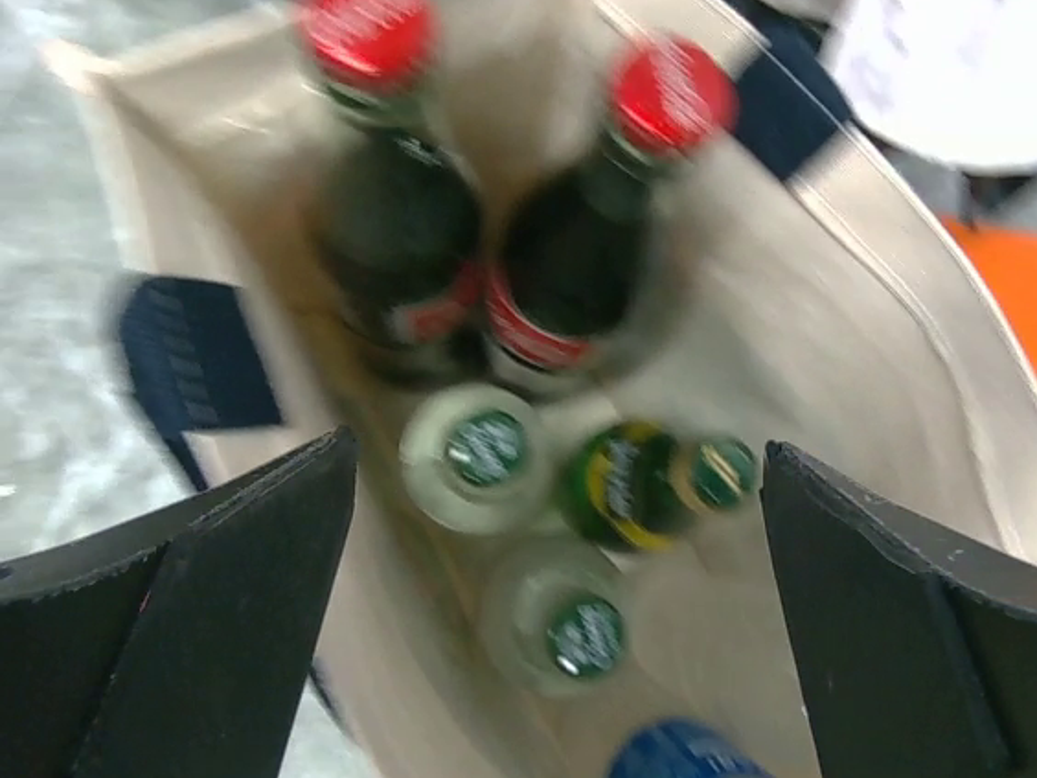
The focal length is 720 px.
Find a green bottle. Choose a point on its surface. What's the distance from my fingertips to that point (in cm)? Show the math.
Where the fingertips would meet: pixel (557, 452), depth ≈ 14.9 cm
Green bottle: pixel (638, 482), depth ≈ 28.9 cm
Forward = object depth - fingertip depth = 28.9 - 14.9 = 14.0 cm
Right of the fingertips ≈ 2.7 cm
Down from the fingertips ≈ 2.9 cm
Distance = √(forward² + right² + down²) = √(14.0² + 2.7² + 2.9²) = 14.5 cm
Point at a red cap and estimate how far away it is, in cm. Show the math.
Pixel: (672, 94)
Edges: (613, 94), (734, 94)
Size in pixels = 734 - 613 = 121 px
Physical size ≈ 2.7 cm
Depth = focal length · physical size / size in pixels = 720 · 2.7 / 121 = 16.1 cm
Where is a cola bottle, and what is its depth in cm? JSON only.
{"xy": [570, 262], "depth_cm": 22.2}
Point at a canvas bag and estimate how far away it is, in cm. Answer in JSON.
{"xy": [835, 330], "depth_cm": 24.1}
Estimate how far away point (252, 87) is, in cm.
18.4
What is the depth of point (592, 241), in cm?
20.9
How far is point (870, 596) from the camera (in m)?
0.094
